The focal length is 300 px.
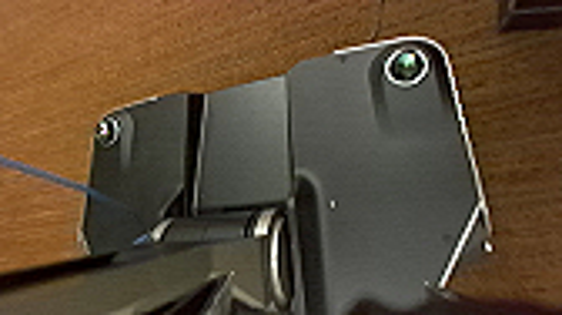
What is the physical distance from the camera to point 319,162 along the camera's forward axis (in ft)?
1.42

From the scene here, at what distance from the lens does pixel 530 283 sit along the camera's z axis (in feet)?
1.77

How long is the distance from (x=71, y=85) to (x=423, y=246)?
3.808ft

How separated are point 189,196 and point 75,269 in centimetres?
33.3

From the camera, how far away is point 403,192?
15.54 inches

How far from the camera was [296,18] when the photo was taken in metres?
0.75

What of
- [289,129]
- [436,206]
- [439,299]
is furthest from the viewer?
[289,129]

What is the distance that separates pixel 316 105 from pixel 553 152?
0.45 meters

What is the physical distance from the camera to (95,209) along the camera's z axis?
569 mm

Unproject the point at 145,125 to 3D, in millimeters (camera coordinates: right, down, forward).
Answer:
(-254, -60, 569)

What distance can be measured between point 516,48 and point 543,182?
263 mm

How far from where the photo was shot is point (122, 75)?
0.94 metres

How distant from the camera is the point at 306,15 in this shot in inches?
29.13

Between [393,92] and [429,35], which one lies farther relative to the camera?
[429,35]

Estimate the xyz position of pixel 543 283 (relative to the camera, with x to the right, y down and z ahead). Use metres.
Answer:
(0.464, 0.222, 0.531)

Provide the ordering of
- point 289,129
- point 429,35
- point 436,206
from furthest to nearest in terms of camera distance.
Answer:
point 429,35 > point 289,129 > point 436,206

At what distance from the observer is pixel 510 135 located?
57.4 cm

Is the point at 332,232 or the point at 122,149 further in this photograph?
the point at 122,149

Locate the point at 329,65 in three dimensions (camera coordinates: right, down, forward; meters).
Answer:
(0.076, -0.142, 0.466)

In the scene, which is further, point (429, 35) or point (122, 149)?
point (429, 35)

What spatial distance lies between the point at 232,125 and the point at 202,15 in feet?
1.60

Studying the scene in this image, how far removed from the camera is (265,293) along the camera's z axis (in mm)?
342

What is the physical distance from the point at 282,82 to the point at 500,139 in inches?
17.04
